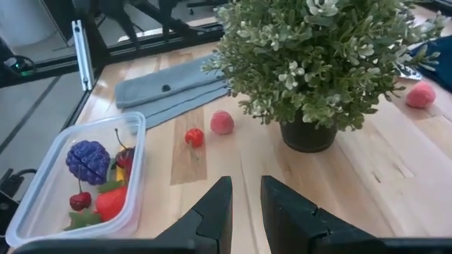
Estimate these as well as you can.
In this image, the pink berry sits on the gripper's right.
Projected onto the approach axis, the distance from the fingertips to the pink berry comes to 22.6 cm.
